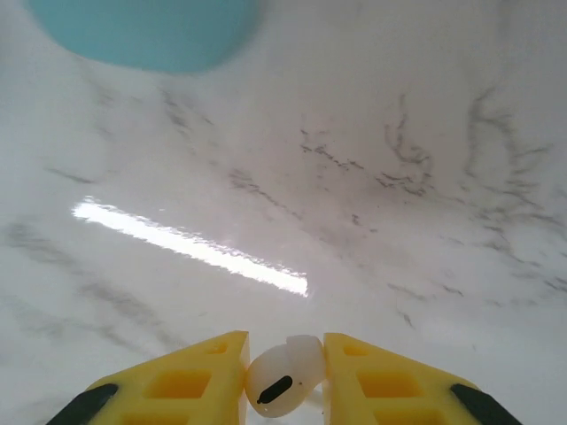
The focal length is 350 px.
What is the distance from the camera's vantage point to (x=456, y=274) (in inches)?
5.25

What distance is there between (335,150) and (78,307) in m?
0.131

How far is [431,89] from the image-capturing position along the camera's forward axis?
110 millimetres

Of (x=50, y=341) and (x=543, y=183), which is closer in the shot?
(x=543, y=183)

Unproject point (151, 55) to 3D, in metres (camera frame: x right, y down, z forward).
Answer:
(-0.043, -0.051, 0.111)

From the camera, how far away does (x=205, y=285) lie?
0.145 metres

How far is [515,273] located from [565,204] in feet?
0.098

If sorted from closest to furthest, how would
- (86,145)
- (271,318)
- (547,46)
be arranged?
1. (547,46)
2. (86,145)
3. (271,318)

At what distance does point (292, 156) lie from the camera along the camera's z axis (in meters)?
0.121

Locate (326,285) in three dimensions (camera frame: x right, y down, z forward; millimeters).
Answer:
(17, 28, 140)

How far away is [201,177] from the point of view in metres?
0.127

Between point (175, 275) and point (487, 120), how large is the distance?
12.8 centimetres

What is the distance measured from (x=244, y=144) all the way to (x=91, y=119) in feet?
0.180

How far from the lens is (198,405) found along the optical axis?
5.7 centimetres

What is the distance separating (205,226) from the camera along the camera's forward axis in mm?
134

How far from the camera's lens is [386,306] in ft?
0.464

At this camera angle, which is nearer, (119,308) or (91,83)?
(91,83)
